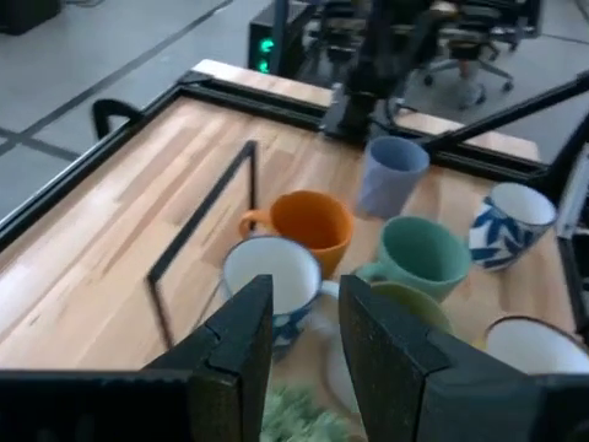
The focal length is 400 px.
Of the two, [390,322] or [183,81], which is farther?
[183,81]

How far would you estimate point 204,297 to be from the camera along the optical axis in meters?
0.485

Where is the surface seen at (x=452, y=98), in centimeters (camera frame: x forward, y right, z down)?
(281.6, 109.2, -84.9)

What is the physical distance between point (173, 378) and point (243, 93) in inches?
33.73

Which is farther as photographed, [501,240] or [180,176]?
[180,176]

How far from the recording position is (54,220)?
540 mm

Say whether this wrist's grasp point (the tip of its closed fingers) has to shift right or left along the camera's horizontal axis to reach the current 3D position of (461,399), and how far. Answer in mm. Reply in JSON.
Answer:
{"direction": "right", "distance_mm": 17}

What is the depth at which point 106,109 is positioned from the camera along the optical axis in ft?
2.310

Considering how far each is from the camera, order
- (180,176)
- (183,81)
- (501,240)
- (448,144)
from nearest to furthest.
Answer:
(501,240), (180,176), (448,144), (183,81)

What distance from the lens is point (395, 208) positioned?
615 mm

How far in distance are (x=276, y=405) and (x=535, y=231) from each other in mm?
400

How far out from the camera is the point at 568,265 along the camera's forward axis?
608 millimetres

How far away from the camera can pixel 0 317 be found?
1.408 feet

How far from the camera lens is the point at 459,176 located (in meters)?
0.743

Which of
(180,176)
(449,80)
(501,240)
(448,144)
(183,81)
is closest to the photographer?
(501,240)

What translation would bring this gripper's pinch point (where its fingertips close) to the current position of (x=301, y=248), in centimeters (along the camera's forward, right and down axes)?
(24.9, 0.1, 0.5)

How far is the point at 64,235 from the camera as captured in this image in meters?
0.524

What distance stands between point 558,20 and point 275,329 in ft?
15.505

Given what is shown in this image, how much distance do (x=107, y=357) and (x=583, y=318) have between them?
23.43 inches

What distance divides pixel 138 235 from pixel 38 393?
545 mm

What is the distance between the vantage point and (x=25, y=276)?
18.54 inches

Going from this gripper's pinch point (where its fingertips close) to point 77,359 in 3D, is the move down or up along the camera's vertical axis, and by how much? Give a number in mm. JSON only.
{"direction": "down", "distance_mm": 127}

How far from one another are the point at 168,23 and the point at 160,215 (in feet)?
11.221

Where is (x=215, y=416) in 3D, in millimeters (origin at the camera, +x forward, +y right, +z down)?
(40, -8, 20)

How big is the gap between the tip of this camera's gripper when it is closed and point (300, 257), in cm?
24.9

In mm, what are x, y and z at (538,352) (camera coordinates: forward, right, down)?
(307, 184, 100)

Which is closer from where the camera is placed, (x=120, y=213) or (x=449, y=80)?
(x=120, y=213)
